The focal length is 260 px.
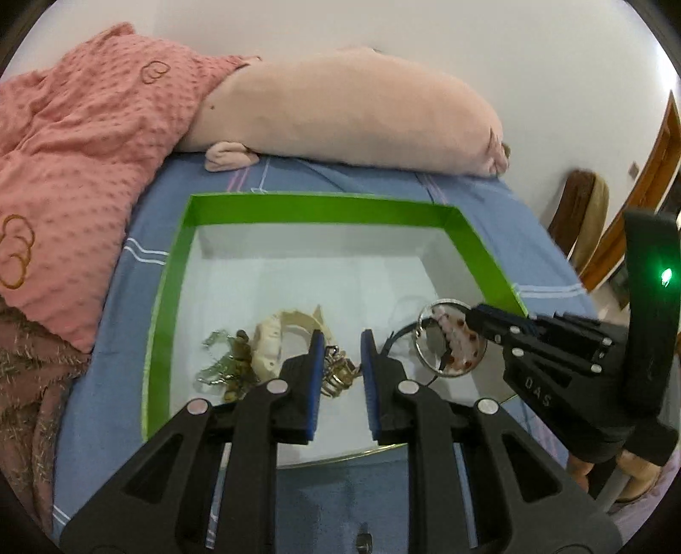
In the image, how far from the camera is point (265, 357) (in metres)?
0.16

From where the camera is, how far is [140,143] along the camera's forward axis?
242 millimetres

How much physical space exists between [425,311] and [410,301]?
0.140 ft

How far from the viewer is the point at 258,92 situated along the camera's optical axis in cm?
32.9

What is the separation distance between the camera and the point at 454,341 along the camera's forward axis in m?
0.20

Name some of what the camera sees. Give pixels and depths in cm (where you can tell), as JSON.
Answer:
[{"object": "wooden chair", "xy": [575, 213]}, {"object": "silvery chain", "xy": [215, 367]}, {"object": "green-walled box", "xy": [385, 209], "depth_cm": 25.3}]

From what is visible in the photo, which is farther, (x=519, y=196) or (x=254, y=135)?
(x=519, y=196)

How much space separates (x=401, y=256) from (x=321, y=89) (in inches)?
11.34

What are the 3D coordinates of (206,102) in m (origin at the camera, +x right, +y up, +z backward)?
(-0.223, 0.282, -0.326)

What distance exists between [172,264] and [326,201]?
14.3 cm

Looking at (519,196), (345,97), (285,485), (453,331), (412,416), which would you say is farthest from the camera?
(519,196)

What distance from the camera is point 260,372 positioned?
15.8cm

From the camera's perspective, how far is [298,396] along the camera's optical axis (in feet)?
0.25

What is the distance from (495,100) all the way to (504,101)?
0.04 metres

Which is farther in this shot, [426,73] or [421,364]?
[426,73]

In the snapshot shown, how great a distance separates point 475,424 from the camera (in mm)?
61

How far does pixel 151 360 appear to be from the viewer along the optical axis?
0.354ft

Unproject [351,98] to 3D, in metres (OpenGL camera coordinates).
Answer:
(0.017, 0.271, -0.344)
